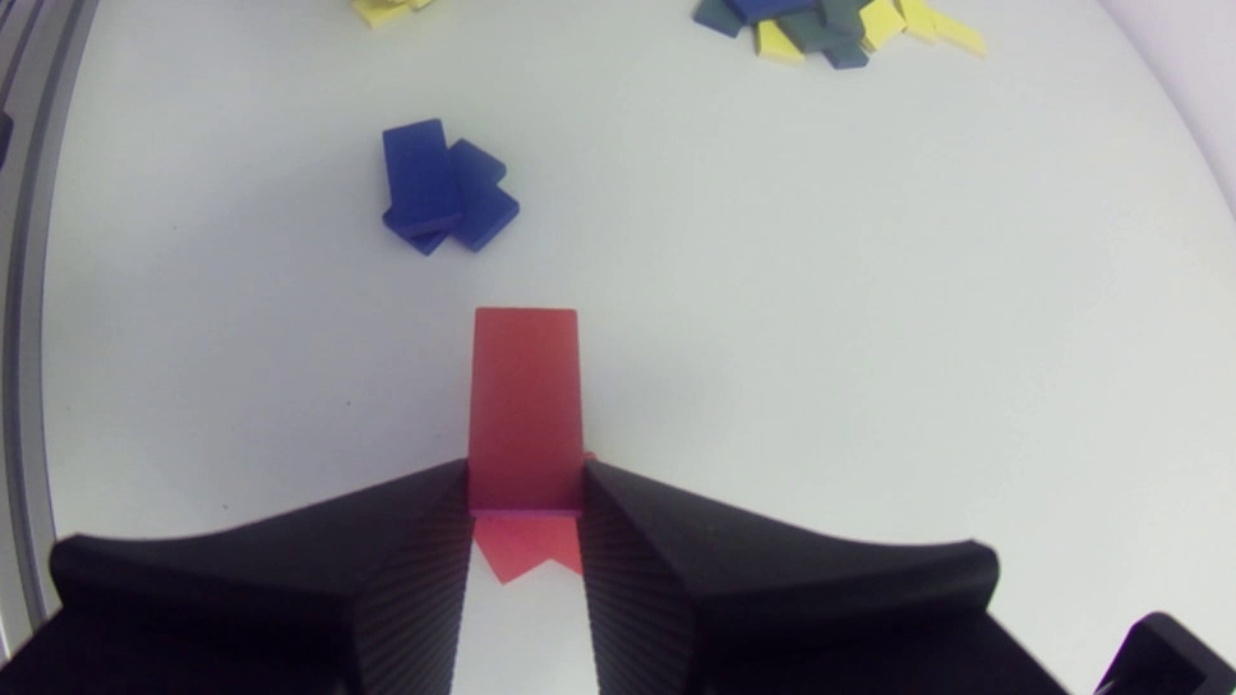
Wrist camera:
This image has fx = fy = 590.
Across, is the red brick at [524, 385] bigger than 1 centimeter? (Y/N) Y
